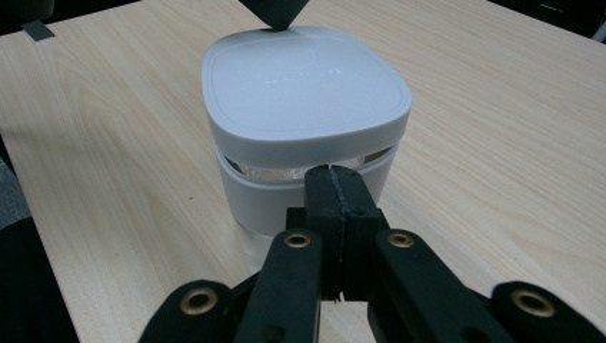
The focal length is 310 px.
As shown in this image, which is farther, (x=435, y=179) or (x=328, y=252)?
(x=435, y=179)

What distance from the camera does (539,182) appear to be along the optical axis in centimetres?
24.5

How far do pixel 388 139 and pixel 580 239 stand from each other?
213 mm

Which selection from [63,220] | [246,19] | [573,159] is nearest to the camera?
[63,220]

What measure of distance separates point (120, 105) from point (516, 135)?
36.2 centimetres

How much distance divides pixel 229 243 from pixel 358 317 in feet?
0.300

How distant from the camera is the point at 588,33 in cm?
145.5

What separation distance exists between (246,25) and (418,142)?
259mm

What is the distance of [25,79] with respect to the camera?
304 millimetres

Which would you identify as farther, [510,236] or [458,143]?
[458,143]

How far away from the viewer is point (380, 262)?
67 millimetres

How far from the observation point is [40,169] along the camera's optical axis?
235 mm

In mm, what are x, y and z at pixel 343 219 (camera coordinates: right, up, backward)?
(10, -12, -76)

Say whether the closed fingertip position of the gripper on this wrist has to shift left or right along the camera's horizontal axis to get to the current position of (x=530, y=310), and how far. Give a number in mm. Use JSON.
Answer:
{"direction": "right", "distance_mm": 31}

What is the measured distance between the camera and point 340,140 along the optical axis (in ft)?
0.292

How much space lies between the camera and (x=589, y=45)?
0.386m

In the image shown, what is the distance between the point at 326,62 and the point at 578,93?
34.6cm

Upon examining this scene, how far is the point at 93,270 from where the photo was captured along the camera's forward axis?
189 millimetres

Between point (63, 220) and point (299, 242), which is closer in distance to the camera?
point (299, 242)

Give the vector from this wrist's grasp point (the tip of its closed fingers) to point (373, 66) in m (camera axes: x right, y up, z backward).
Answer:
(0.017, 0.045, -0.002)

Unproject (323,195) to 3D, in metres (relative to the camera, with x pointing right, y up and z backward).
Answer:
(0.006, -0.006, -0.084)

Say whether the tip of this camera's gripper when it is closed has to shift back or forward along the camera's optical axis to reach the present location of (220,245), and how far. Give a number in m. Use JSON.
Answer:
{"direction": "forward", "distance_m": 0.090}

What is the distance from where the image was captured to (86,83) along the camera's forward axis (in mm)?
303

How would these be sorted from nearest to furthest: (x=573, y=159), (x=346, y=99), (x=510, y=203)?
(x=346, y=99)
(x=510, y=203)
(x=573, y=159)

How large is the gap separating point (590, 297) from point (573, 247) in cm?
3.4

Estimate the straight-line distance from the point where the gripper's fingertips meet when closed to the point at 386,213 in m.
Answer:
0.122

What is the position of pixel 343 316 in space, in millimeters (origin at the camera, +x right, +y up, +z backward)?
(24, -83, -177)
